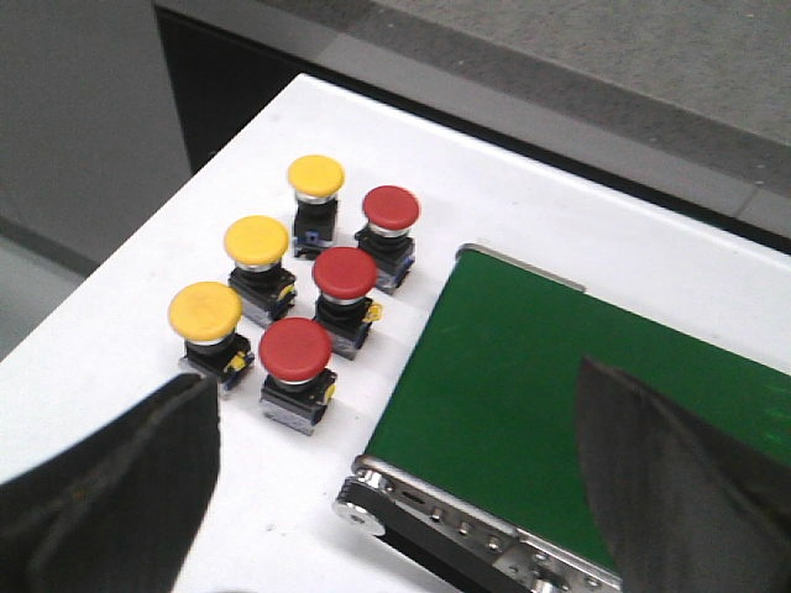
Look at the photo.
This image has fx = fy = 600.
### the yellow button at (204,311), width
1.5 in

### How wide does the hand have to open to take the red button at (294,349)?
1.5 in

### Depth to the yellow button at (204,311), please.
12.8 in

